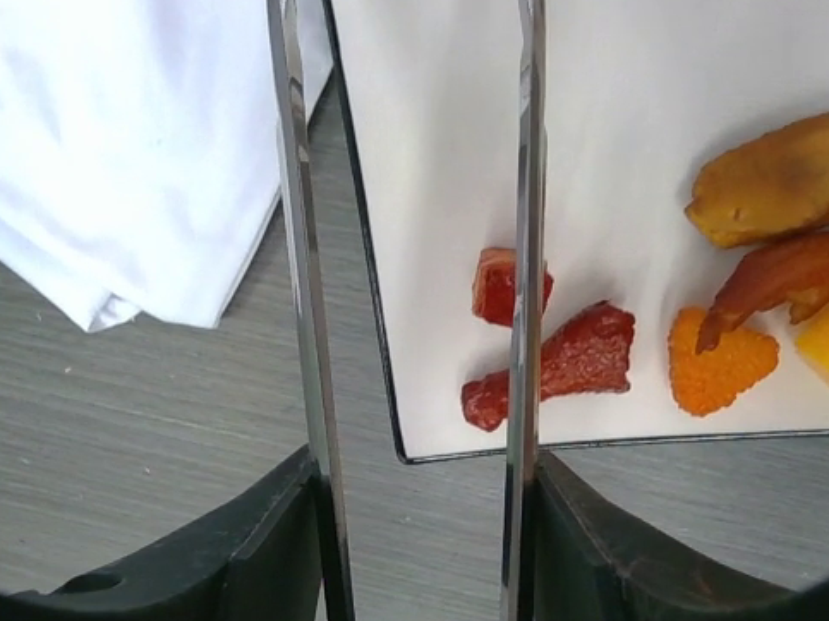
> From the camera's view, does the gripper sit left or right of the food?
Left.
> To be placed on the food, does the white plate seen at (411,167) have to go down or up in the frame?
Down.
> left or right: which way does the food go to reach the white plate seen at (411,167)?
Left.
